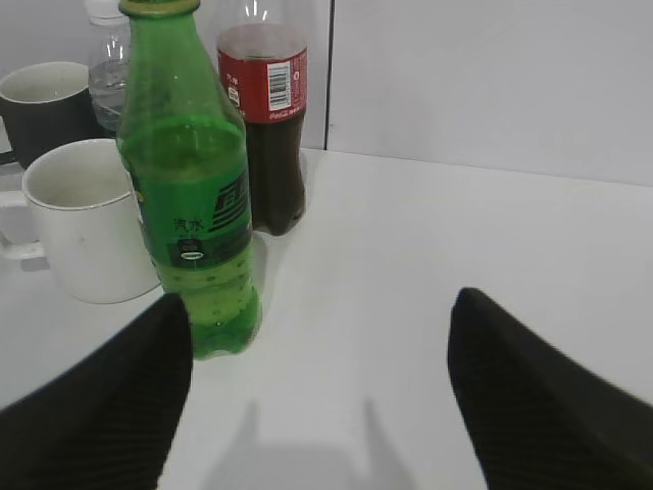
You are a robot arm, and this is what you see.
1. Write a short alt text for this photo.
Drink bottles and mugs stand on a white table in front of a robot gripper.
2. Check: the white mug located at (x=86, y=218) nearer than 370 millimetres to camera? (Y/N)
Y
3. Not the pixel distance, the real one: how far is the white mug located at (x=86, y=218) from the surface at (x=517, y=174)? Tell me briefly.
roughly 347 millimetres
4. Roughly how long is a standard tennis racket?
A standard adult tennis racket is about 69 centimetres (27 inches) long.
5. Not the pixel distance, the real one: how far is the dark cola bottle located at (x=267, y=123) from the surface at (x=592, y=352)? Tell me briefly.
Roughly 244 millimetres in a straight line.
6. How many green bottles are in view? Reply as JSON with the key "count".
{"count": 1}
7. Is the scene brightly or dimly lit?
The scene is brightly lit, with soft, even light.
